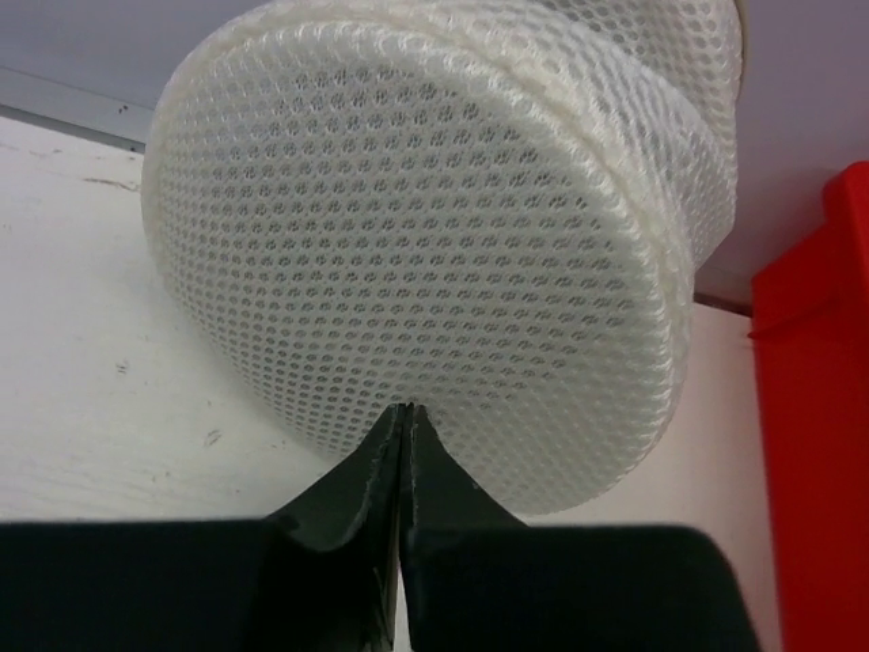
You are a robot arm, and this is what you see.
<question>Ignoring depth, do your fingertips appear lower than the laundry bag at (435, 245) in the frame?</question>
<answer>yes</answer>
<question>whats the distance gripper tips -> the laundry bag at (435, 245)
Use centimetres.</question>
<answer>5.4</answer>
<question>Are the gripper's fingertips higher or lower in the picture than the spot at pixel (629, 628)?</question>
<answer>higher</answer>
